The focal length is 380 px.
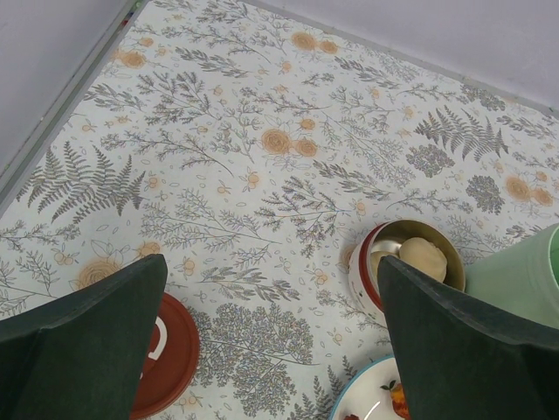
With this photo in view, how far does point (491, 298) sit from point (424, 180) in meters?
0.198

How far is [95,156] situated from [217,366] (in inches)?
10.66

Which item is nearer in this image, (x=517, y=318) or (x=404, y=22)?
(x=517, y=318)

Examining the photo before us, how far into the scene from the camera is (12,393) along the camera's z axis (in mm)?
63

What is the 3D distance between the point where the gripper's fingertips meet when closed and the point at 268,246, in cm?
27.6

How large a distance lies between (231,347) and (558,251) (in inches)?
13.39

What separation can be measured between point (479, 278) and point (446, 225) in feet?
0.380

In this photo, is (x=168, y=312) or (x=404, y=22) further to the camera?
(x=404, y=22)

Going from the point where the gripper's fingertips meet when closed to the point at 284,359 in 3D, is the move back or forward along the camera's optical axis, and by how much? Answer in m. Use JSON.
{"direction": "forward", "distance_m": 0.225}

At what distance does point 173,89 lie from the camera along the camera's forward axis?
0.493 metres

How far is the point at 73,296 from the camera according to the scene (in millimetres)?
98

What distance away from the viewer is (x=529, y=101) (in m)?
0.637

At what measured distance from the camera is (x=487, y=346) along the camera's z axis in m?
0.073

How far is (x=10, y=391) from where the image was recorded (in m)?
0.062

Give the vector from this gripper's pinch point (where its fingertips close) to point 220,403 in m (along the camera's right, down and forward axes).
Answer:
(-0.052, 0.160, 0.197)

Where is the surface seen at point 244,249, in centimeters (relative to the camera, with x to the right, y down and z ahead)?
(-3.8, 4.4, 41.6)

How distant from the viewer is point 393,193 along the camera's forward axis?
49.2 centimetres

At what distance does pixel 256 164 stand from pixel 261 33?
237mm

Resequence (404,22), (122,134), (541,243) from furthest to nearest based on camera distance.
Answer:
(404,22) → (122,134) → (541,243)

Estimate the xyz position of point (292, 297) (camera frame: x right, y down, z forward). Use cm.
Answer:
(1.3, 9.4, 40.3)

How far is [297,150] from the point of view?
0.489m

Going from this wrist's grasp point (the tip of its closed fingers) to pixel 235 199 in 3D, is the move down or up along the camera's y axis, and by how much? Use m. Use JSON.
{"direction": "up", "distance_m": 0.032}

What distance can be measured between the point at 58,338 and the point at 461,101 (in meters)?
0.653

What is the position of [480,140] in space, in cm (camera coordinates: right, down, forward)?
(30.6, -10.5, 57.0)

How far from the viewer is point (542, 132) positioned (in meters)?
0.608

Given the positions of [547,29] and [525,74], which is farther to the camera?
[525,74]

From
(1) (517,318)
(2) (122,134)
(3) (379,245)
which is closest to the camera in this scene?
(1) (517,318)
